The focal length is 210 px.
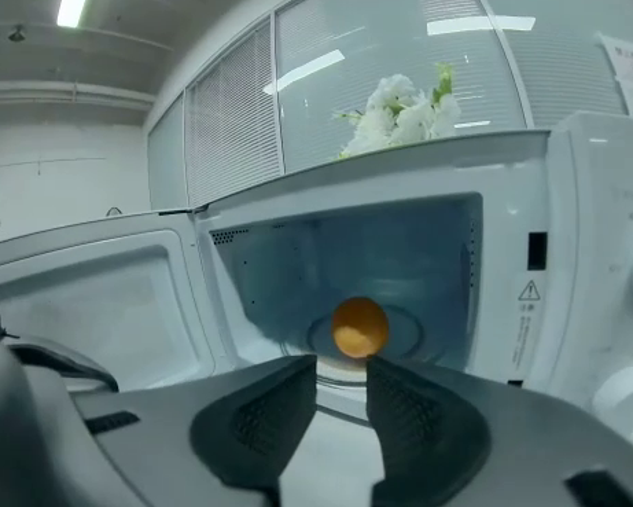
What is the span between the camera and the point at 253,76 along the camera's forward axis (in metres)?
1.032

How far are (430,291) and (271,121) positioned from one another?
3.700 ft

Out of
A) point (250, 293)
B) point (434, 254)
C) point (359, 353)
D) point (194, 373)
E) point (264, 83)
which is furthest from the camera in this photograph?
point (264, 83)

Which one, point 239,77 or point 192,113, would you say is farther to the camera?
point 192,113

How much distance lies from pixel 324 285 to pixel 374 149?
342 millimetres

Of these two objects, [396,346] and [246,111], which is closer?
[396,346]

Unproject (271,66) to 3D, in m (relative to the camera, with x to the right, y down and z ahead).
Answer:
(-0.286, -1.066, 0.952)

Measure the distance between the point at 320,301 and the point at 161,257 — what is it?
11.98 inches

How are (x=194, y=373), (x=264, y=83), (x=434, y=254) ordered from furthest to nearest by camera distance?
(x=264, y=83), (x=434, y=254), (x=194, y=373)

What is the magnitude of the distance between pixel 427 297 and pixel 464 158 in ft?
1.059

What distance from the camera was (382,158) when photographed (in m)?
0.120

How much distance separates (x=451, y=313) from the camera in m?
0.279

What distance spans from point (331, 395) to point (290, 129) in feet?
3.581

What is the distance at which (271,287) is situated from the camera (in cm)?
35.1

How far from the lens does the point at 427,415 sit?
56 mm

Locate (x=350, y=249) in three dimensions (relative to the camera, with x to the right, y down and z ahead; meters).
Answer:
(0.073, -0.009, 0.438)

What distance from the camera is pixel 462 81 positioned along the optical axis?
20.51 inches

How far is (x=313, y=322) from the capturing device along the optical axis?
13.68 inches

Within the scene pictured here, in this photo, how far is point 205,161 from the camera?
140.1cm

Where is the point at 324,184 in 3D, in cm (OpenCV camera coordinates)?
(0.5, -5.0, 14.7)

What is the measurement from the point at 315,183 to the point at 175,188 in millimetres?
2135

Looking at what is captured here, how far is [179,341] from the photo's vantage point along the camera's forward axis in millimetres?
229

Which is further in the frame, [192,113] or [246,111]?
[192,113]
